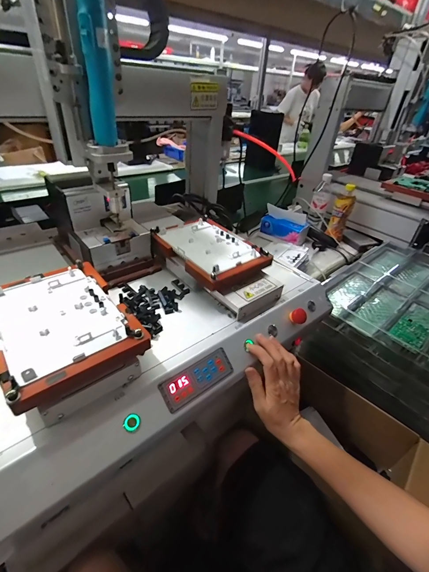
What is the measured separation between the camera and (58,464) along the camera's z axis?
31.3 centimetres

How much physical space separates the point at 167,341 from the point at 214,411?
1.046 ft

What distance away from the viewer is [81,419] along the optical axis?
0.341 metres

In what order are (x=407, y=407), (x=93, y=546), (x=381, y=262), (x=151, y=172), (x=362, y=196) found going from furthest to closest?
(x=151, y=172), (x=362, y=196), (x=381, y=262), (x=407, y=407), (x=93, y=546)

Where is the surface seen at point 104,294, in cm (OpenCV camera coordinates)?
(-16.6, 1.3, 42.7)

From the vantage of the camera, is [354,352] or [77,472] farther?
[354,352]

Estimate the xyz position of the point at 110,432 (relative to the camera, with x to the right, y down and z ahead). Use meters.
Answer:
(-0.129, 0.180, 0.349)

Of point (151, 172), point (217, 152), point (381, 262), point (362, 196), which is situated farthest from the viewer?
point (151, 172)

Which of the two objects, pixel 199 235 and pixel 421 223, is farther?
pixel 421 223

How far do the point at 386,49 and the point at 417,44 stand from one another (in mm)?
137

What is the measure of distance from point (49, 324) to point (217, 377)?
0.245 metres

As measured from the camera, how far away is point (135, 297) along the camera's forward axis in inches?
20.33

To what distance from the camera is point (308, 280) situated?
1.976ft

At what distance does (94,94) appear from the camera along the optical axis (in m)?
0.392

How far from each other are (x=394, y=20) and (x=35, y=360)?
5.234ft

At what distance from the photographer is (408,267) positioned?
899 mm

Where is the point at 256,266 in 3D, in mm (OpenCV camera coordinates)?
(83, -39, 557)

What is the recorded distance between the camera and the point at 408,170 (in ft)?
4.357

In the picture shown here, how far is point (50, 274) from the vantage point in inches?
17.65

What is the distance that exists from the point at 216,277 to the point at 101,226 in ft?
0.872

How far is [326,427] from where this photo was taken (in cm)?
73.1

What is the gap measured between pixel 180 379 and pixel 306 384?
0.486 metres

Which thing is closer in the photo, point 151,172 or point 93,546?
point 93,546
